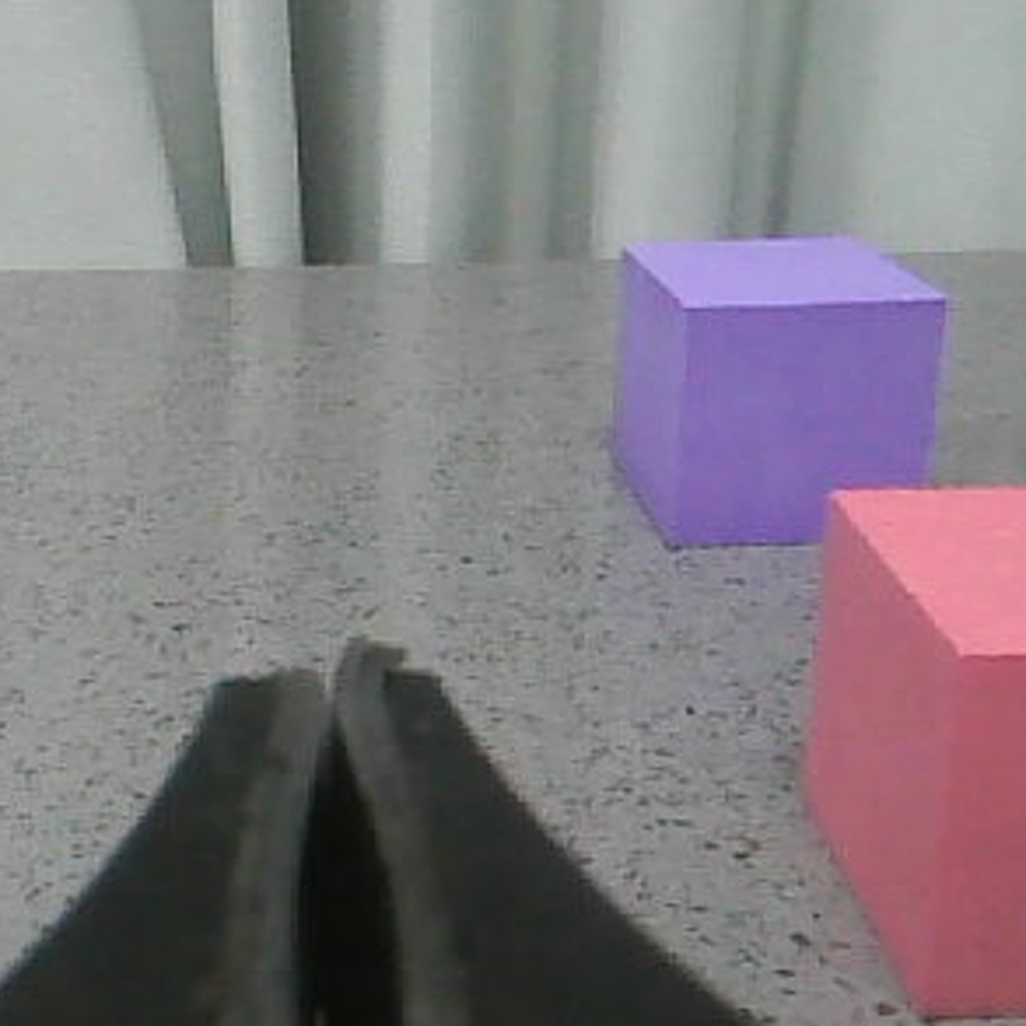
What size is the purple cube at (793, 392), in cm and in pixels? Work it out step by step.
Real span ~ 7.9 cm
Opposite edges: (618, 392), (936, 392)
Span in the image = 936 - 618 = 318 px
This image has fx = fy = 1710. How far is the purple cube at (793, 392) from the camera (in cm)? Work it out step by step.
Depth = focal length * real span / span in the image = 1710 * 7.9 / 318 = 42.5 cm
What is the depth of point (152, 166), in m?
0.651
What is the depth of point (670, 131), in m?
0.652
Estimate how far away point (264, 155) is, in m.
0.648
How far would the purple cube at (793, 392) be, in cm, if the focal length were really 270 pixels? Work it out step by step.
Depth = focal length * real span / span in the image = 270 * 7.9 / 318 = 6.7 cm
